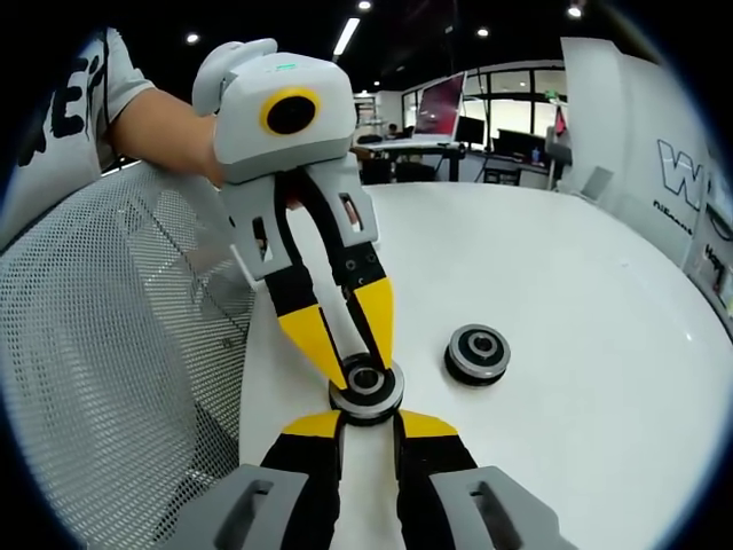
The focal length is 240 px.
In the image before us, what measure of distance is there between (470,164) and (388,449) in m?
2.047

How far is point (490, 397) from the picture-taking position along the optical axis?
12.7cm

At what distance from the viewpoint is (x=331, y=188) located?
0.393ft

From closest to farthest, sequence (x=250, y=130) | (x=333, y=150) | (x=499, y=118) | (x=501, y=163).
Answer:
(x=250, y=130) < (x=333, y=150) < (x=501, y=163) < (x=499, y=118)

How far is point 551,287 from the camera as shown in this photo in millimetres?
209

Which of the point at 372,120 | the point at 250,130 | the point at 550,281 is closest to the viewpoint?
the point at 250,130

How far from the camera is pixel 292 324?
0.112m

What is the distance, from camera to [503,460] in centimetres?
9.4

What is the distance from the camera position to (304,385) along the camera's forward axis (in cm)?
14.5

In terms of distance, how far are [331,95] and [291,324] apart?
108mm

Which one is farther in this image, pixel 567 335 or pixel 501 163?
pixel 501 163

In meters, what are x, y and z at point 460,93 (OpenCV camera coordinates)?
(0.243, -0.524, 0.452)

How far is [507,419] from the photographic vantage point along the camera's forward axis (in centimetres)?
11.3

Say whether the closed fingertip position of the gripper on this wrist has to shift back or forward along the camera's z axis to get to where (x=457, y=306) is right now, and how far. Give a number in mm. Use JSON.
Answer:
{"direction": "forward", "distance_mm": 70}

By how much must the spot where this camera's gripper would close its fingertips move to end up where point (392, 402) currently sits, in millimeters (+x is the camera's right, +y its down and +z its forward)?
(8, -4, -9)

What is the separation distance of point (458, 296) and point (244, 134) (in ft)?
0.649

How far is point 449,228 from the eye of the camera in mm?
323

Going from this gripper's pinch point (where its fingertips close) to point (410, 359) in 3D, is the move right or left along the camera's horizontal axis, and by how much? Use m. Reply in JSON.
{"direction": "right", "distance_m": 0.024}

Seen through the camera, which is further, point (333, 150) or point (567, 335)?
point (567, 335)

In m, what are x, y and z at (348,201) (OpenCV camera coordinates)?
(-0.011, -0.049, 0.127)

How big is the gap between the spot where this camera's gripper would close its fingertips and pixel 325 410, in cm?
3.2

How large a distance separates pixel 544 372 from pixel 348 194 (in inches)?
6.94

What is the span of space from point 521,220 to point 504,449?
0.391 m

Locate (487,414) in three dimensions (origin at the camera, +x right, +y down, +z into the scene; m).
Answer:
(0.070, 0.074, 0.119)

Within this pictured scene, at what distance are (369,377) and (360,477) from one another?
5.7 centimetres

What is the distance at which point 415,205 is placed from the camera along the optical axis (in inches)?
16.08
